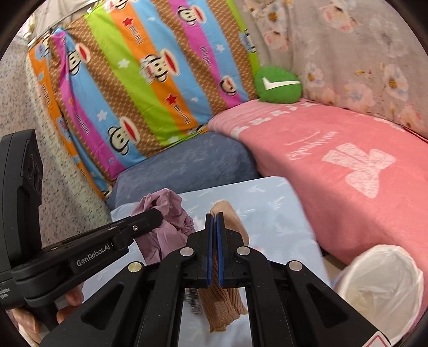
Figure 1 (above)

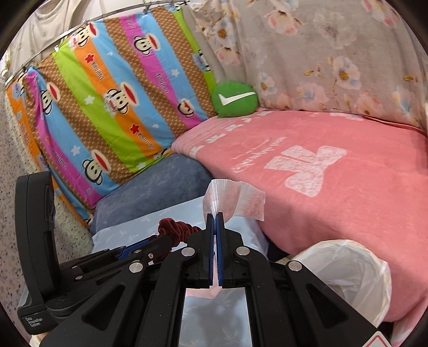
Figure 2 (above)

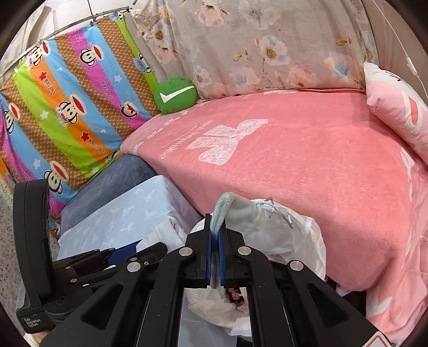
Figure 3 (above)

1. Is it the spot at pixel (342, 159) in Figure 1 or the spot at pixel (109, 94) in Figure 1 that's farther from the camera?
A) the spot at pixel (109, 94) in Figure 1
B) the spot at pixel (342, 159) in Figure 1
A) the spot at pixel (109, 94) in Figure 1
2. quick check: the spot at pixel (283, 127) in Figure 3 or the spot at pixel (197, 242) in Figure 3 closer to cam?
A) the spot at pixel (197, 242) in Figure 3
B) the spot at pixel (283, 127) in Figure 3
A) the spot at pixel (197, 242) in Figure 3
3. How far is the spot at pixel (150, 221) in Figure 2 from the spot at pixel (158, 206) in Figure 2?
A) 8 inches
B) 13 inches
A) 8 inches
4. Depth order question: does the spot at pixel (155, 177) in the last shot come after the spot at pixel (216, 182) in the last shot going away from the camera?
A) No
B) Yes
B) Yes
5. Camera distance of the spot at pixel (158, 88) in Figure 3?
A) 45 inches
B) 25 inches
A) 45 inches
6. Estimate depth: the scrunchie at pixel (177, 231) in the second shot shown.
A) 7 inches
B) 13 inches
A) 7 inches
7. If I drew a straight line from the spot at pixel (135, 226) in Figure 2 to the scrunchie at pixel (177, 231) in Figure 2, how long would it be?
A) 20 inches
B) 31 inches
A) 20 inches
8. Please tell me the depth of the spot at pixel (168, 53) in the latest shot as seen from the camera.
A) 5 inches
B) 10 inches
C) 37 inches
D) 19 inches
C) 37 inches
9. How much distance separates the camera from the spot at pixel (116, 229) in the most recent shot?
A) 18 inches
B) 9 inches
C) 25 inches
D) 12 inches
A) 18 inches
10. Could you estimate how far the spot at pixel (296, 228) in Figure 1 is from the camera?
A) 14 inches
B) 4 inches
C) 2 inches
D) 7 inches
A) 14 inches
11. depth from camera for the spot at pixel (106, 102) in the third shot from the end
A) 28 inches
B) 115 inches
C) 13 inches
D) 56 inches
A) 28 inches
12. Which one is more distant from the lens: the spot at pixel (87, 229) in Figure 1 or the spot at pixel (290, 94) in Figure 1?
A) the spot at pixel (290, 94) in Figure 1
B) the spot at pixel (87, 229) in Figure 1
A) the spot at pixel (290, 94) in Figure 1
